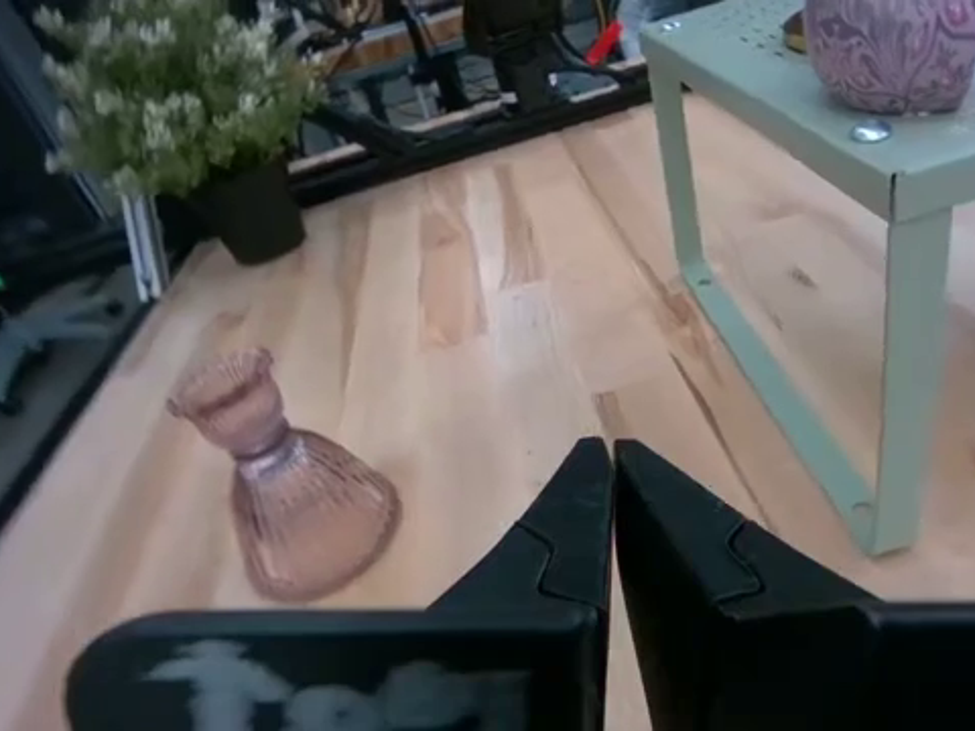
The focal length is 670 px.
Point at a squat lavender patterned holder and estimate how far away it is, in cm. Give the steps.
Location: (315, 504)
Edges: (236, 355), (345, 582)
Span in pixels = √((345 - 236)² + (582 - 355)²) = 252 px
Real span ≈ 9.4 cm
Depth = focal length · real span / span in pixels = 670 · 9.4 / 252 = 25.0 cm
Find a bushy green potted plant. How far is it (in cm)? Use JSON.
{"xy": [185, 92], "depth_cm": 44.8}
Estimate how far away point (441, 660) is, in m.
0.034
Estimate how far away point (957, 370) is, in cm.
27.4
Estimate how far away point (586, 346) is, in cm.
35.3
